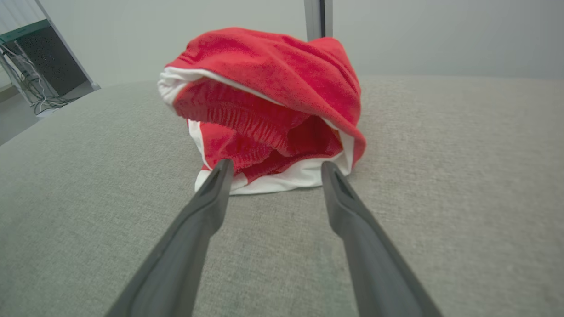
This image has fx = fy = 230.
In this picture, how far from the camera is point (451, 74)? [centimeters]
about 51.4 centimeters
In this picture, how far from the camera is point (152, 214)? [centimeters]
about 17.9 centimeters
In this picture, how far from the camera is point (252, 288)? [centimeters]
about 13.0 centimeters
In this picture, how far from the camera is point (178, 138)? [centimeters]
about 25.5 centimeters
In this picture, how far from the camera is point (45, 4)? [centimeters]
about 74.1 centimeters
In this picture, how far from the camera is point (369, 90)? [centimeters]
about 28.0 centimeters
